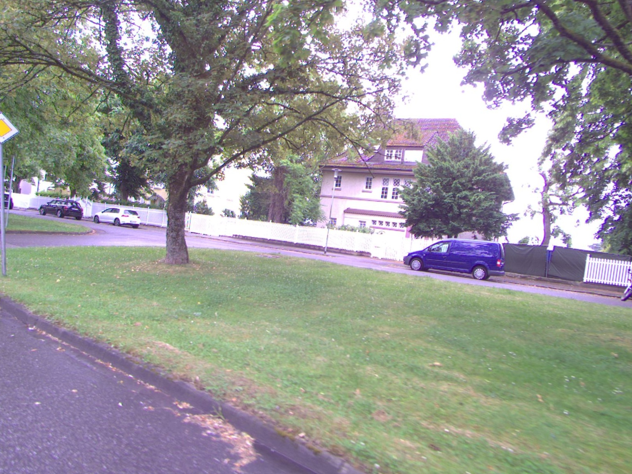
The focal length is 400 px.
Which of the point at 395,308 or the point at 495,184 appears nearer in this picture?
the point at 395,308

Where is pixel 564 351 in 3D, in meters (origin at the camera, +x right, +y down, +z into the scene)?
(3.62, 1.60, 5.74)

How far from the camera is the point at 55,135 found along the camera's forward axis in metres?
18.1

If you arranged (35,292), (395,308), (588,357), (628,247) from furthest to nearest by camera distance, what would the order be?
(628,247) → (395,308) → (35,292) → (588,357)

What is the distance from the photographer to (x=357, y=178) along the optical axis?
116 ft

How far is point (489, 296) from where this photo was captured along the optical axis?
1055cm

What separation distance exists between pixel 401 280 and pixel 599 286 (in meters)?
14.0

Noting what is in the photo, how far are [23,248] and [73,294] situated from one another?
7.89 metres

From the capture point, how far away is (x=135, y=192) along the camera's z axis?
44276 millimetres

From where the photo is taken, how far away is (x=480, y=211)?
2223cm

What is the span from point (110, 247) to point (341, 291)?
28.9 ft

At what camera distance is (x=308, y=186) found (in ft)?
100

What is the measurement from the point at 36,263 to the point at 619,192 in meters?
25.5

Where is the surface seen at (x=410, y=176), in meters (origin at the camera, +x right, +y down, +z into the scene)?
(7.72, -4.74, 32.82)

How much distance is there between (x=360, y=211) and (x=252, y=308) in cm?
2792

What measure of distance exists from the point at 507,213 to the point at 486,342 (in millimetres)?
22505

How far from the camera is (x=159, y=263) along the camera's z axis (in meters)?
11.1

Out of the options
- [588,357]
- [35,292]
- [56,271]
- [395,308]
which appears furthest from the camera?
[56,271]

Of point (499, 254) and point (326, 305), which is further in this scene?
point (499, 254)

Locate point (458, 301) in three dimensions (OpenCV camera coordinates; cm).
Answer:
(330, 145, 925)

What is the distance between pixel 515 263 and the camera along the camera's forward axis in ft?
73.4

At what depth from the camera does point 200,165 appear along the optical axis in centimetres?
1000
